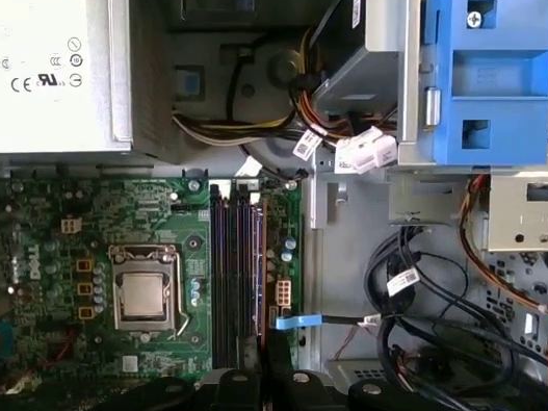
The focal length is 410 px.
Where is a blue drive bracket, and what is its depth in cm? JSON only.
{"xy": [489, 32], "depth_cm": 14.9}
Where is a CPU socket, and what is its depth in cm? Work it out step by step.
Location: (147, 271)
Opposite edges: (144, 245), (146, 331)
Apparent size = √((146 − 144)² + (331 − 245)²) = 86 px
Actual size ≈ 6.6 cm
Distance = focal length × actual size / apparent size = 410 × 6.6 / 86 = 31.5 cm
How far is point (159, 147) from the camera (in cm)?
22.8
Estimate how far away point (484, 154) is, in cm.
15.3
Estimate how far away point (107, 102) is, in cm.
16.1
